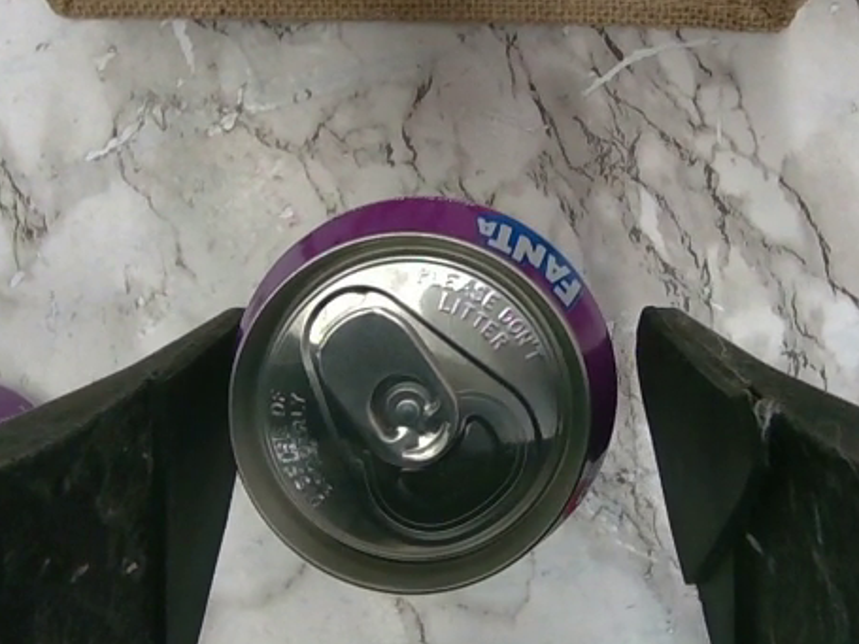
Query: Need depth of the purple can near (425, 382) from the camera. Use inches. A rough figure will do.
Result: Approximately 4 in.
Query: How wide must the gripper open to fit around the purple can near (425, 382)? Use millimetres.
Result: Approximately 60 mm.
